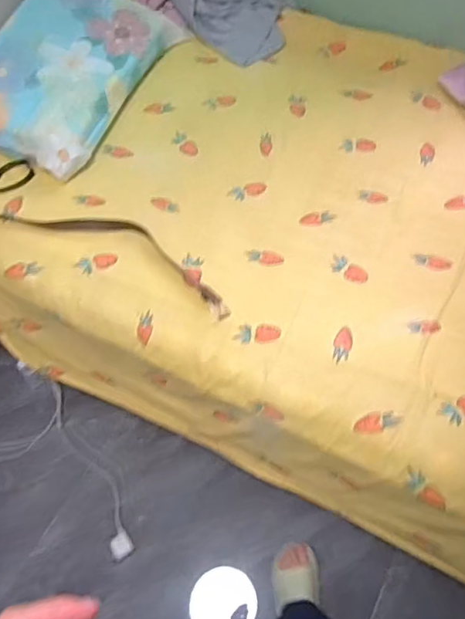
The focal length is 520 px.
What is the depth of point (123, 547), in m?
1.292
